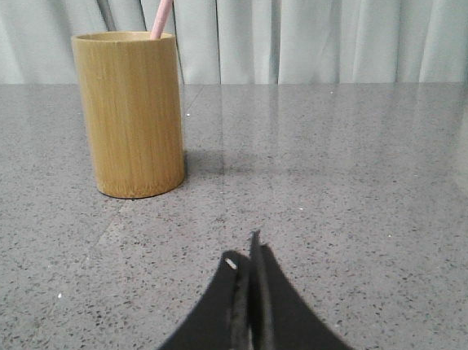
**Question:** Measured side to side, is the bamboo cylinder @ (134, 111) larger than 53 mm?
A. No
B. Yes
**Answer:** B

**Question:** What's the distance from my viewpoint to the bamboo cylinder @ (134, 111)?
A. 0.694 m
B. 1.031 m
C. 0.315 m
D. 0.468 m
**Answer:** C

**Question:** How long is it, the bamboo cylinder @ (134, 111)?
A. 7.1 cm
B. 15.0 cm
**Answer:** B

